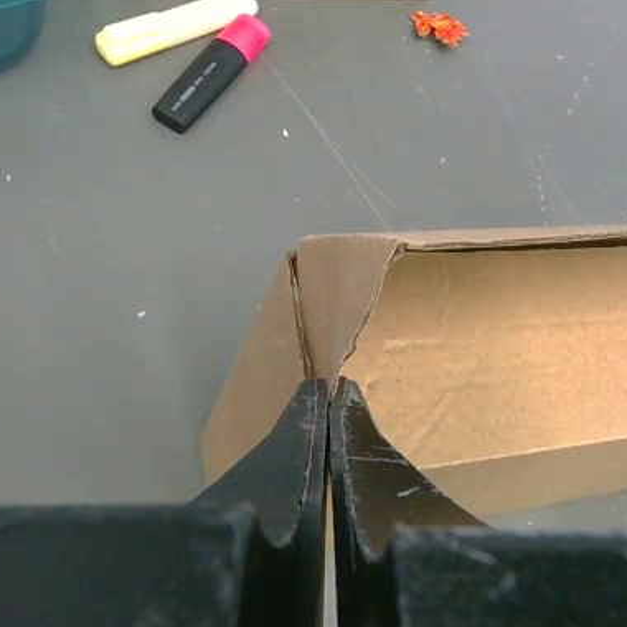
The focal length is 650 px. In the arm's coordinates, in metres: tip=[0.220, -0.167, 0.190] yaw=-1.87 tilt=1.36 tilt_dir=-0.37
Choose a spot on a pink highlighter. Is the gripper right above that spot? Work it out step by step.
Pink highlighter: pixel (241, 42)
Going straight down, the gripper lands at: (329, 397)
Gap right in the image ≈ -0.011 m
Gap up in the image ≈ 0.301 m
Image right, in the arm's axes = (cos(yaw), sin(yaw)) = (cos(-1.87), sin(-1.87)) = (-0.295, -0.956)
Image up, in the arm's axes = (-sin(yaw), cos(yaw)) = (0.956, -0.295)
Move = gap right × image right + gap up × image up = -0.011 × (-0.295, -0.956) + 0.301 × (0.956, -0.295) = (0.291, -0.078) m
New position = tip + move = (0.220, -0.167) + (0.291, -0.078) = (0.511, -0.245) m
Length of the move = √(0.291² + (-0.078)²) = 0.301 m
Lined up (within 0.02 m)? 0.301 ≥ 0.02, so no
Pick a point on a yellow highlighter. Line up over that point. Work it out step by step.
Yellow highlighter: pixel (124, 42)
Going straight down, the gripper lands at: (329, 397)
Gap right in the image ≈ -0.083 m
Gap up in the image ≈ 0.279 m
Image right, in the arm's axes = (cos(yaw), sin(yaw)) = (cos(-1.87), sin(-1.87)) = (-0.295, -0.956)
Image up, in the arm's axes = (-sin(yaw), cos(yaw)) = (0.956, -0.295)
Move = gap right × image right + gap up × image up = -0.083 × (-0.295, -0.956) + 0.279 × (0.956, -0.295) = (0.291, -0.003) m
New position = tip + move = (0.220, -0.167) + (0.291, -0.003) = (0.511, -0.170) m
Length of the move = √(0.291² + (-0.003)²) = 0.291 m
Lined up before the move (within 0.02 m)? 0.291 ≥ 0.02, so no
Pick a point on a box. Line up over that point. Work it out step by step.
Box: pixel (545, 367)
Going straight down, the gripper lands at: (329, 397)
Gap right in the image ≈ 0.060 m
Gap up in the image ≈ 0.014 m
Image right, in the arm's axes = (cos(yaw), sin(yaw)) = (cos(-1.87), sin(-1.87)) = (-0.295, -0.956)
Image up, in the arm's axes = (-sin(yaw), cos(yaw)) = (0.956, -0.295)
Move = gap right × image right + gap up × image up = 0.060 × (-0.295, -0.956) + 0.014 × (0.956, -0.295) = (-0.004, -0.061) m
New position = tip + move = (0.220, -0.167) + (-0.004, -0.061) = (0.216, -0.228) m
Length of the move = √((-0.004)² + (-0.061)²) = 0.061 m
Lined up before the move (within 0.02 m)? 0.061 ≥ 0.02, so no
